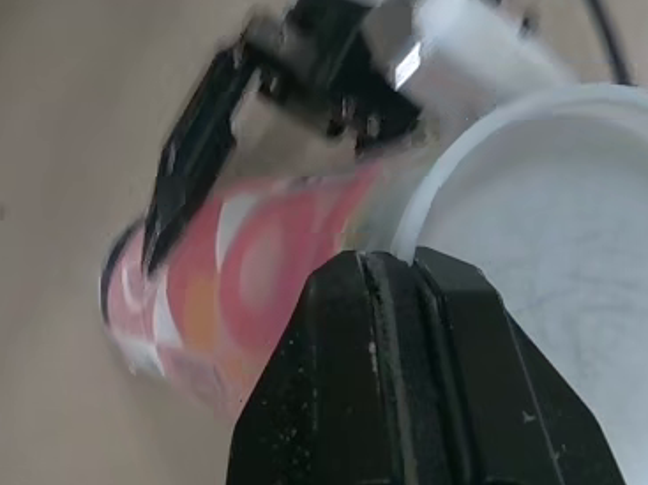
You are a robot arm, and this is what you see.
Prompt: Is the tube at <228, 293> at less than 10 centimetres from the camera? (yes/no)
Response: No.

Prompt: Is point <138, 9> at less than 20 centimetres from the camera? (yes/no)
Response: No.

Prompt: Is the lid at <608, 293> at less than 8 centimetres from the camera? (yes/no)
Response: No.

Prompt: Is point <331, 4> at less than 8.4 centimetres from the camera? (yes/no)
Response: No.

Prompt: Is point <366, 200> at less than 20 centimetres from the camera? (yes/no)
Response: Yes.

Prompt: Is point <345, 117> at less than 16 centimetres from the camera? (yes/no)
Response: No.

Prompt: How far away from the viewer does point <507, 415> sit?
Response: Approx. 6.3 centimetres.

